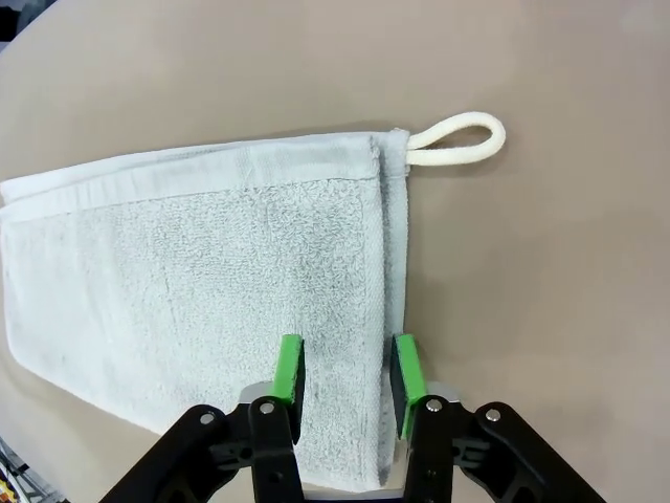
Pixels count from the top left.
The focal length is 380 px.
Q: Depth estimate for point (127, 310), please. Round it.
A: 21 centimetres from the camera.
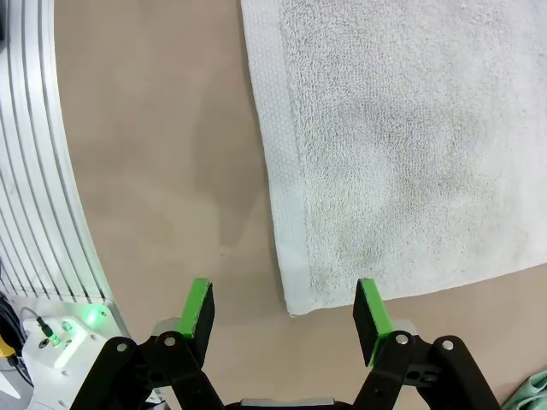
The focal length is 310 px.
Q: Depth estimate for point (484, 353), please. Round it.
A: 21 centimetres from the camera.
